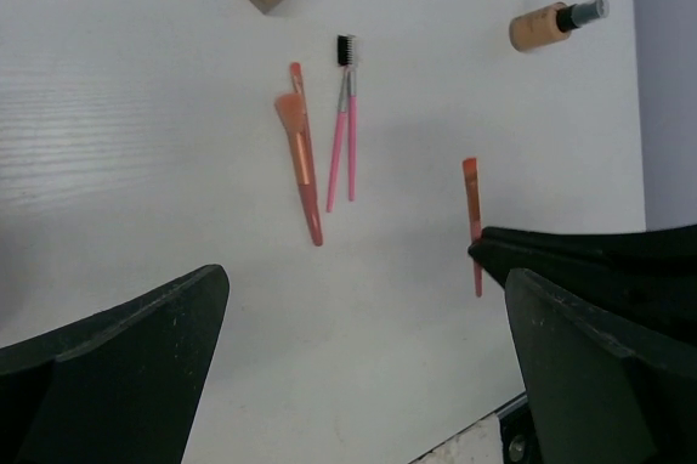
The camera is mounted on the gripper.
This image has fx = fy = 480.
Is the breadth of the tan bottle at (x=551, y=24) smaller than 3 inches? yep
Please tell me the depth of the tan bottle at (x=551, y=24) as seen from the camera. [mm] 450 millimeters
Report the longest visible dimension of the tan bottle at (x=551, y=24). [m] 0.095 meters
